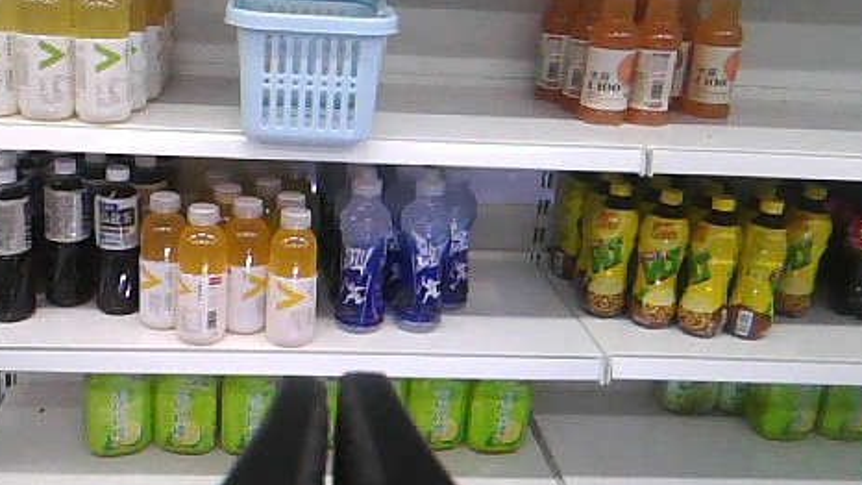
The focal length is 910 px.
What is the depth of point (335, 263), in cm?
130.4
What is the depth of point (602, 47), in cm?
122.3
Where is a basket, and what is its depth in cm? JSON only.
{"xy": [309, 43], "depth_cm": 101.5}
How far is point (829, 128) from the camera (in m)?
1.301
